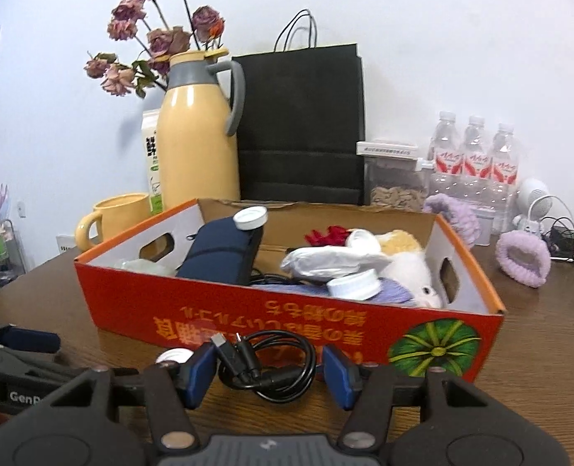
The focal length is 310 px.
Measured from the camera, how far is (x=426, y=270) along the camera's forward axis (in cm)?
26.0

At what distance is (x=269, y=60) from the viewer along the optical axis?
1.714 ft

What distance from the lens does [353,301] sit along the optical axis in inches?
6.46

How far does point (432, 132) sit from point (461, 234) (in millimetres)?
268

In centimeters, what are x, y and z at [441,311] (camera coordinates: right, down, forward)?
(8.6, 4.1, 15.1)

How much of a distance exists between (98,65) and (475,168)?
2.713 ft

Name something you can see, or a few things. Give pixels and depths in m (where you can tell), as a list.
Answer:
- open red cardboard box [186,309]: 0.196 m
- navy pouch [220,251]: 0.257 m
- yellow jug [199,152]: 0.457 m
- black paper bag [302,123]: 0.534 m
- coiled black USB cable [286,386]

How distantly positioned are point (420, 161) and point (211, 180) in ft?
1.096

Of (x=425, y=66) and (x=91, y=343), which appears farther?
(x=425, y=66)

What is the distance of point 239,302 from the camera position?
0.182 m

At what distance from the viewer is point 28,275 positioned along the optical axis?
359 mm

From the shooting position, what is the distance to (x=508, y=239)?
34.4cm

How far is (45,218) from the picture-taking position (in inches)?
42.56

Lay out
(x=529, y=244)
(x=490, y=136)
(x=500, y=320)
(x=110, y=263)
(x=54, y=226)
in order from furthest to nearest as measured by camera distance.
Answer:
(x=54, y=226), (x=490, y=136), (x=529, y=244), (x=110, y=263), (x=500, y=320)

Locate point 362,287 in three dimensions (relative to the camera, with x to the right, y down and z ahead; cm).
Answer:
(5.3, 3.8, 21.1)

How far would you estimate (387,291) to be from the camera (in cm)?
21.4

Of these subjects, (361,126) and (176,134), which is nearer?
(176,134)

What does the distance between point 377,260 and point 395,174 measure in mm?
312
